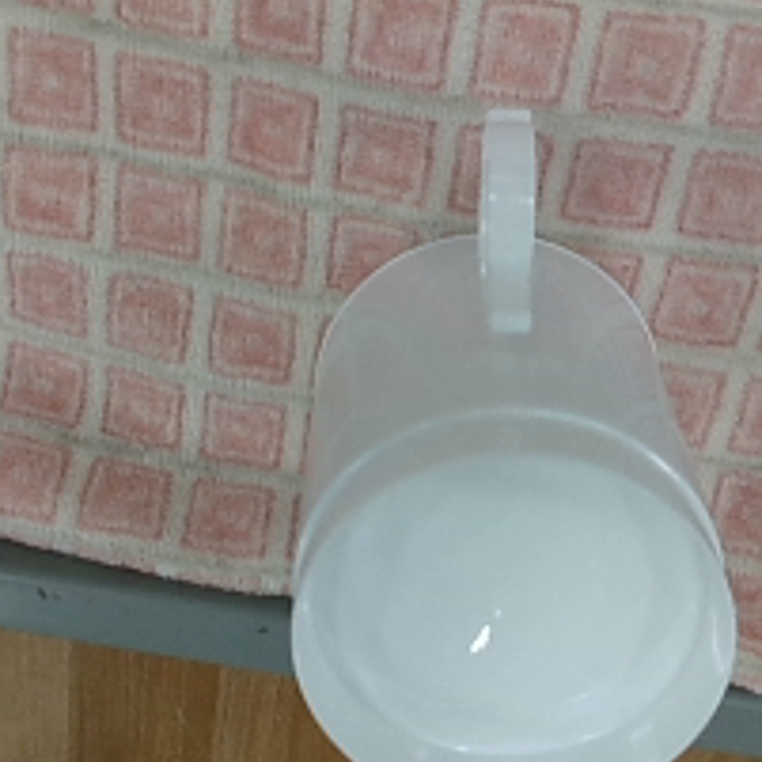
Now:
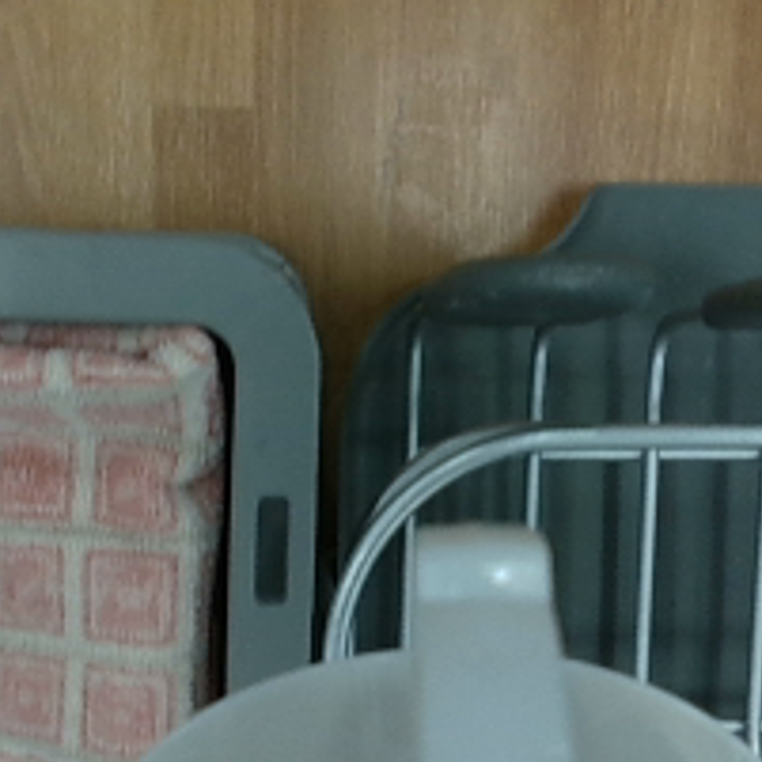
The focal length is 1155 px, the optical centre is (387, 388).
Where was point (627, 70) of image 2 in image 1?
out of view
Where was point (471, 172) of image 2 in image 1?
out of view
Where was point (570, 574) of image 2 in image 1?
out of view
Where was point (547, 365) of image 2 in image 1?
out of view
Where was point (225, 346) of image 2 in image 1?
out of view
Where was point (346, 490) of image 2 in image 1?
out of view
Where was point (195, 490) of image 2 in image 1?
out of view
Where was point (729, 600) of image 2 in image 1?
out of view
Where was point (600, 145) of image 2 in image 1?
out of view
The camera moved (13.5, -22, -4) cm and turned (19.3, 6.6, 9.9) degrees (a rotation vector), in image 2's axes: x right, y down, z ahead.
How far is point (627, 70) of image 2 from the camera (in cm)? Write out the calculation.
Match in image 1: out of view, so can't triangulate
Estimated depth ≈ 33.0 cm
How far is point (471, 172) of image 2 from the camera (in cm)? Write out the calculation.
Match in image 1: out of view, so can't triangulate
Estimated depth ≈ 33.0 cm
